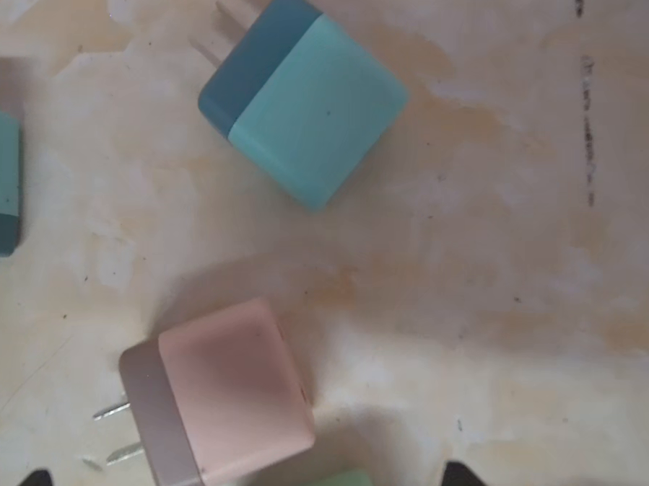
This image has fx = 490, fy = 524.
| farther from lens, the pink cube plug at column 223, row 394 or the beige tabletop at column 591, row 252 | beige tabletop |
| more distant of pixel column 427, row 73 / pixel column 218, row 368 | pixel column 427, row 73 |
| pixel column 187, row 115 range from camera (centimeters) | 15.4 |
